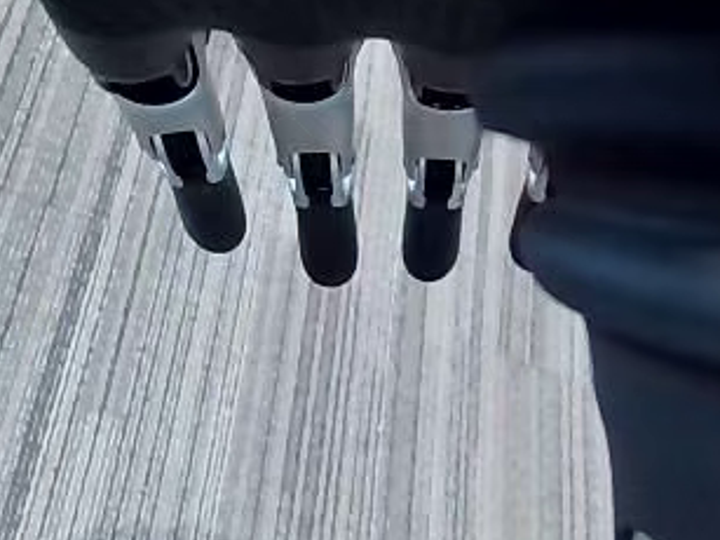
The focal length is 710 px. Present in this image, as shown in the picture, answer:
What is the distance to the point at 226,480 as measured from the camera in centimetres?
42.5

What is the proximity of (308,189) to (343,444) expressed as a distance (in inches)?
12.92

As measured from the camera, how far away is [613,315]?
6.0 centimetres

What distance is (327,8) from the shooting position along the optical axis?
3.08 inches

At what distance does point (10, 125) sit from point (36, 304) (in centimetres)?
11.9

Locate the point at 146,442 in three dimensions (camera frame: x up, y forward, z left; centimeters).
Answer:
(-10.0, 42.1, 12.2)

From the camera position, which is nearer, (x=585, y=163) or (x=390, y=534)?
(x=585, y=163)

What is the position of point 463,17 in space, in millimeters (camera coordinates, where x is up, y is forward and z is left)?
(22, 68, -10)

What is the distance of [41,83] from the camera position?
0.509 metres

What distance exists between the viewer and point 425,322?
524mm

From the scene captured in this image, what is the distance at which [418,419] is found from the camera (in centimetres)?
48.4

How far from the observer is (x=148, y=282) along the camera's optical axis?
1.536ft

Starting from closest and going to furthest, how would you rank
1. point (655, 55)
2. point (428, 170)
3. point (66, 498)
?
point (655, 55)
point (428, 170)
point (66, 498)

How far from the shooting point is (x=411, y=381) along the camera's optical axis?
49.7cm

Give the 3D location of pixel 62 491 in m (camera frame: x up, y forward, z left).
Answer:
(-0.120, 0.395, 0.158)

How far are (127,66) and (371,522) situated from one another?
0.383 m

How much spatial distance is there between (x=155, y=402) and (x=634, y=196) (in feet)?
1.338

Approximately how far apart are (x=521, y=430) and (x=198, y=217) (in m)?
0.390

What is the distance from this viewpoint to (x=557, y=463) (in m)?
0.503

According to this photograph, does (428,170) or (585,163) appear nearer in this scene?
(585,163)

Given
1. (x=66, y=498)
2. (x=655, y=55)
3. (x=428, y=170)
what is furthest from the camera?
(x=66, y=498)

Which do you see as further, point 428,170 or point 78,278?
point 78,278
